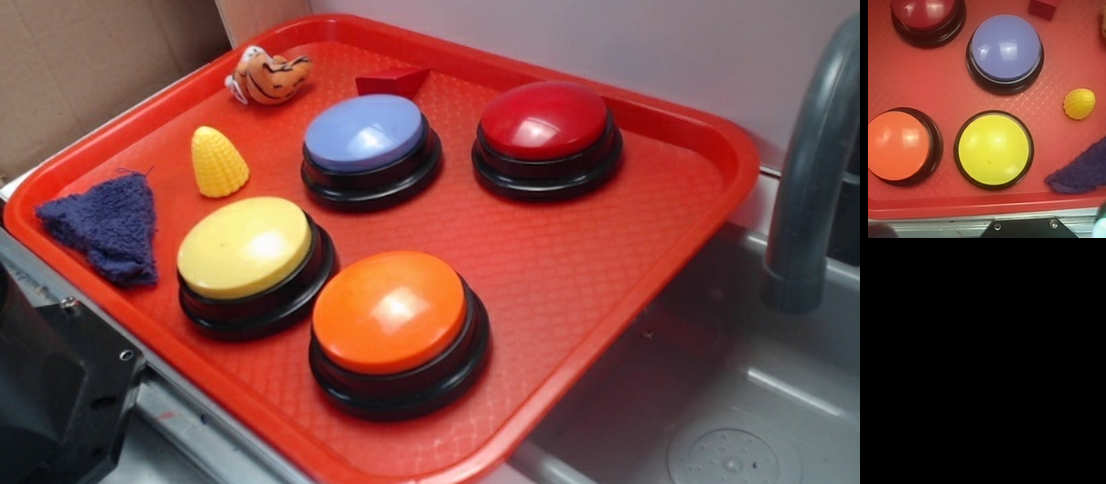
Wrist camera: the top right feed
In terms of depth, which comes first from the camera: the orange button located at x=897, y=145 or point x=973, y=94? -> It looks like the orange button located at x=897, y=145 is nearer.
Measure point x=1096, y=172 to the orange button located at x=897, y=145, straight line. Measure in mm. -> 229 mm
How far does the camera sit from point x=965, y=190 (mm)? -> The camera is 310 mm from point x=965, y=190.
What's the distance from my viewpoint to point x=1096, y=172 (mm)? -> Roughly 292 mm.
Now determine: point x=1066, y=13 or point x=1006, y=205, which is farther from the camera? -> That's point x=1066, y=13.
